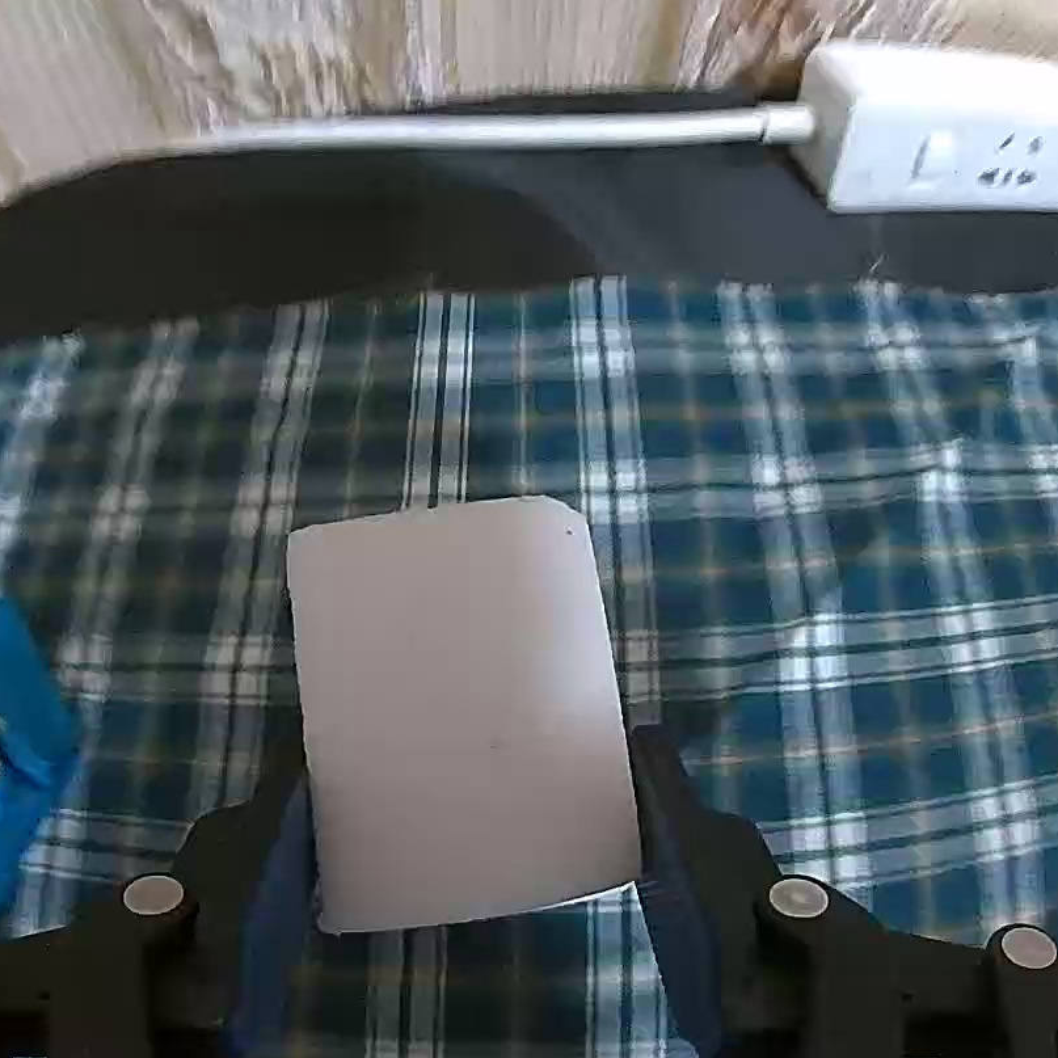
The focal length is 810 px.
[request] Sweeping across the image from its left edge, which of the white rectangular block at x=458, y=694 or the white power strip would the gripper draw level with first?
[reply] The white rectangular block.
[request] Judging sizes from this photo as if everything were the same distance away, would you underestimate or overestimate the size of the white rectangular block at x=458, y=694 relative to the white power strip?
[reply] Overestimate.
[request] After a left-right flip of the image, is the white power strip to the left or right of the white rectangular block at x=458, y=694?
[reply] Left.
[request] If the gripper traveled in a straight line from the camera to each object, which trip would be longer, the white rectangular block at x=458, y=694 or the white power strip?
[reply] The white power strip.
